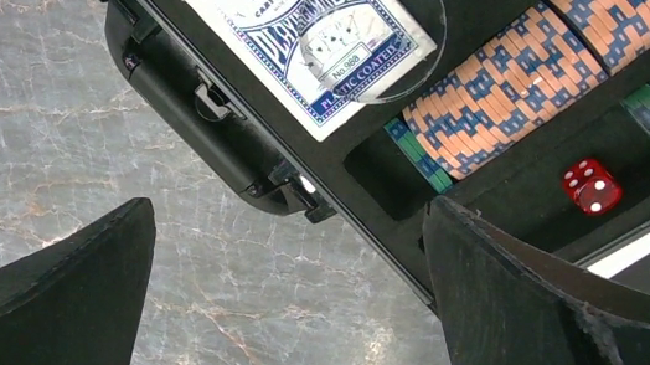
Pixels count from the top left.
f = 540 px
Is the red dice @ column 593, row 190 more than 0.96 centimeters in width?
Answer:
Yes.
Range to the case?
Answer:
24.6 centimeters.
How far off is the red dice @ column 593, row 190 from whoever took this picture?
Answer:
22.9 centimeters.
